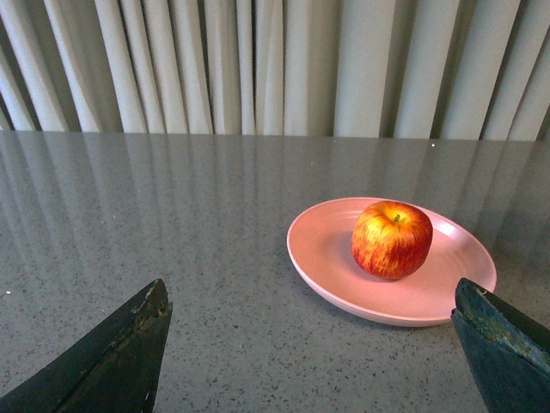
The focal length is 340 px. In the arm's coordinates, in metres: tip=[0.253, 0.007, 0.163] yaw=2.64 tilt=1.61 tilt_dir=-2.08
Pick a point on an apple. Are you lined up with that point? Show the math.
Apple: at (393, 238)
Going straight down, the gripper lands: below the image
Gap right in the image ≈ 0.095 m
Gap up in the image ≈ 0.167 m
Image right, in the arm's axes = (cos(yaw), sin(yaw)) = (cos(2.64), sin(2.64)) = (-0.877, 0.481)
Image up, in the arm's axes = (-sin(yaw), cos(yaw)) = (-0.481, -0.877)
Move = gap right × image right + gap up × image up = 0.095 × (-0.877, 0.481) + 0.167 × (-0.481, -0.877) = (-0.164, -0.101) m
Goal = tip + move = (0.253, 0.007) + (-0.164, -0.101) = (0.089, -0.094) m
Length of the move = √((-0.164)² + (-0.101)²) = 0.193 m
Lined up (within 0.02 m)? 0.193 ≥ 0.02, so no
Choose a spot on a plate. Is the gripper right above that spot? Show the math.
Plate: at (326, 275)
Going straight down, the gripper lands: below the image
Gap right in the image ≈ 0.047 m
Gap up in the image ≈ 0.185 m
Image right, in the arm's axes = (cos(yaw), sin(yaw)) = (cos(2.64), sin(2.64)) = (-0.877, 0.481)
Image up, in the arm's axes = (-sin(yaw), cos(yaw)) = (-0.481, -0.877)
Move = gap right × image right + gap up × image up = 0.047 × (-0.877, 0.481) + 0.185 × (-0.481, -0.877) = (-0.130, -0.140) m
Goal = tip + move = (0.253, 0.007) + (-0.130, -0.140) = (0.123, -0.133) m
Length of the move = √((-0.130)² + (-0.140)²) = 0.191 m
Lined up (within 0.02 m)? 0.191 ≥ 0.02, so no
